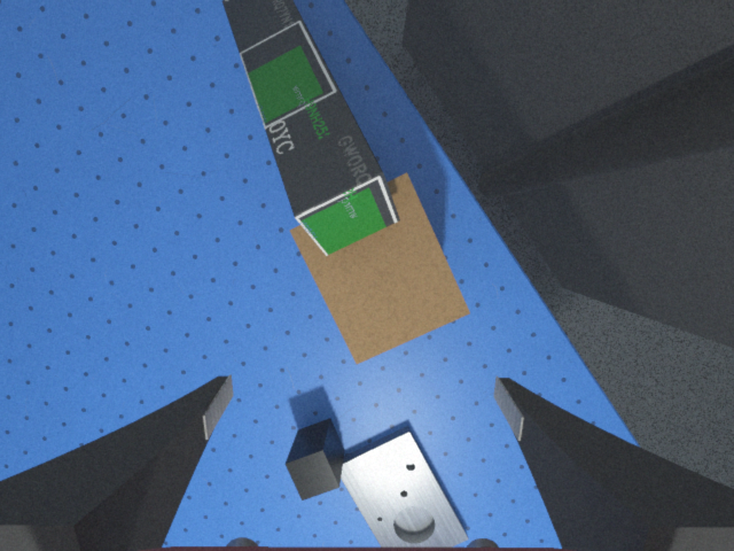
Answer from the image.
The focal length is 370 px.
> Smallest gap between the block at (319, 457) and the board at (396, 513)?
0.5 centimeters
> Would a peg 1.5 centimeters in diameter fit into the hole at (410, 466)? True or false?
false
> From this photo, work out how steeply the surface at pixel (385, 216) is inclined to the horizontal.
56°
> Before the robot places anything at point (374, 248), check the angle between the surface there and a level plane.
0°
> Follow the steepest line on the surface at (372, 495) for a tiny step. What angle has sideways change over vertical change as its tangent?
90°
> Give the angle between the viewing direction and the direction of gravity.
8°
